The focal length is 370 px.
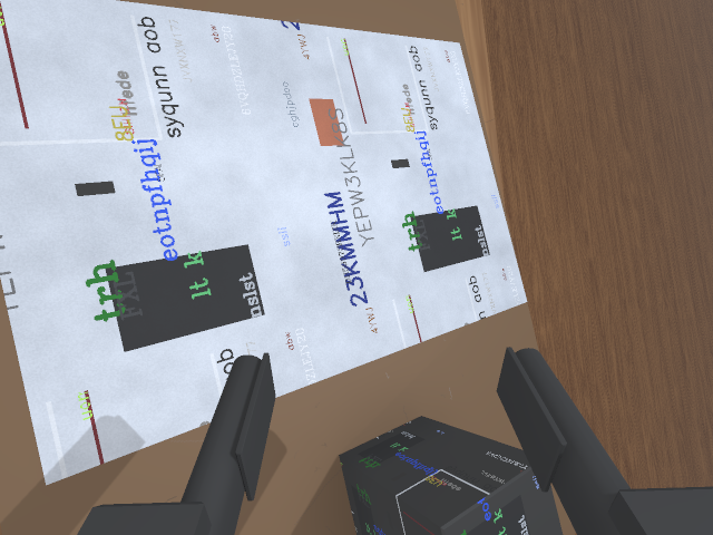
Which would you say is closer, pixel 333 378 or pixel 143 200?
pixel 143 200

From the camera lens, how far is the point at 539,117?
1.34 meters

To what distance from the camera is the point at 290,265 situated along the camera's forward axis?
0.674 ft

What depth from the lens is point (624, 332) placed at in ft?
4.59

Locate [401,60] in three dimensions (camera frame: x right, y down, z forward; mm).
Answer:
(32, -146, 264)

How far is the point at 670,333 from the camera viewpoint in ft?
5.09

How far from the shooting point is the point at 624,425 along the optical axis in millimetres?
1319

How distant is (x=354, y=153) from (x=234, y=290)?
0.11m

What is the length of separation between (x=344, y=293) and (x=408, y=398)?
0.249 ft

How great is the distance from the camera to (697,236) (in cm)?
179.6

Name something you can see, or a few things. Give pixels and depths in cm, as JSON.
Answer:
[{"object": "box", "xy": [445, 485], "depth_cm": 15.3}]

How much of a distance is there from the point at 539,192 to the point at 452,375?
122.7cm

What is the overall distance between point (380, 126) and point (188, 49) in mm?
118

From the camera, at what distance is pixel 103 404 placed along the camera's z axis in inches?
6.25

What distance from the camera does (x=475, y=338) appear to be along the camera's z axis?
26.0 centimetres

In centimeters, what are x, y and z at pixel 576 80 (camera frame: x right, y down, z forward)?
(87.8, -74.4, 149.3)

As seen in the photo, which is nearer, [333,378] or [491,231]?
[333,378]

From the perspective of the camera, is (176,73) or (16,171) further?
(176,73)
